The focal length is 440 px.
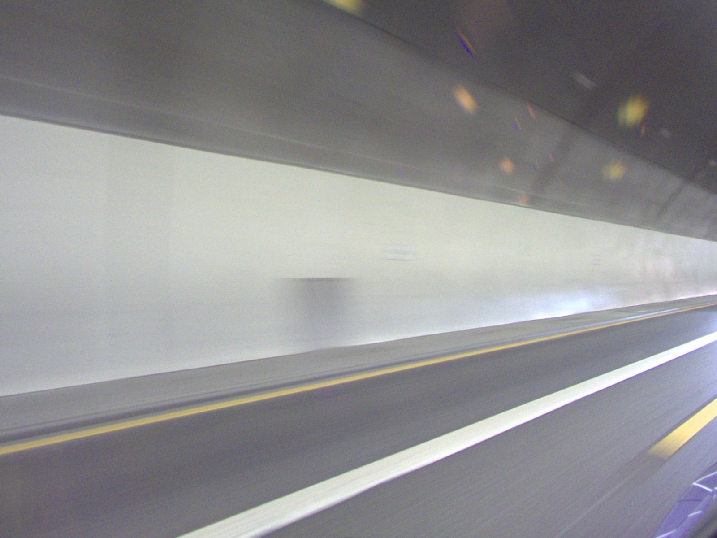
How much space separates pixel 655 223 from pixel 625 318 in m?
8.02

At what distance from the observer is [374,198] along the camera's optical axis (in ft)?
28.0

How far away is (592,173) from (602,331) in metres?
5.09

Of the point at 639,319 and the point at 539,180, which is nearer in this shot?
the point at 539,180

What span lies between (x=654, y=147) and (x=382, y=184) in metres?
10.8

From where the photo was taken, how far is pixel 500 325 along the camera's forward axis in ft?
36.0

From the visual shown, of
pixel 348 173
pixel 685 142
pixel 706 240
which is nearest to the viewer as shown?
pixel 348 173

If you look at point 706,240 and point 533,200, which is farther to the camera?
point 706,240

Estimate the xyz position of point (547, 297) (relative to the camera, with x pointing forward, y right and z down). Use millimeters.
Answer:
(13102, 5510, 805)

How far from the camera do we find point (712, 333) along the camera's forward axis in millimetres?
10272

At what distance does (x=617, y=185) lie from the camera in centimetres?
1472

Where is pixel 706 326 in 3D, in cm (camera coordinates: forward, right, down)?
(1160, 891, 140)

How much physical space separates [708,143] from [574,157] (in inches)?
309

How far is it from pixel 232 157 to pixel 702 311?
53.5 ft

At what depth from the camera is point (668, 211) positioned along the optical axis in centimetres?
1886

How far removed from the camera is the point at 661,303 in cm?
1803

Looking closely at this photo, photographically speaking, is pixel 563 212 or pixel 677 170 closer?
pixel 563 212

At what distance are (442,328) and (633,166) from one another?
9.36 meters

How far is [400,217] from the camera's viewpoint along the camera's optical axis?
359 inches

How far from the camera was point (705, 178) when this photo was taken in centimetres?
1884

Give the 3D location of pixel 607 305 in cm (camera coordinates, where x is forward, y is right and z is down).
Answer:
(1570, 867, 124)

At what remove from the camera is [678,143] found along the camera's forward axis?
1505 centimetres

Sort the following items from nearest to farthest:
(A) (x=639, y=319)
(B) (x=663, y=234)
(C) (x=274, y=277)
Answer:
(C) (x=274, y=277), (A) (x=639, y=319), (B) (x=663, y=234)
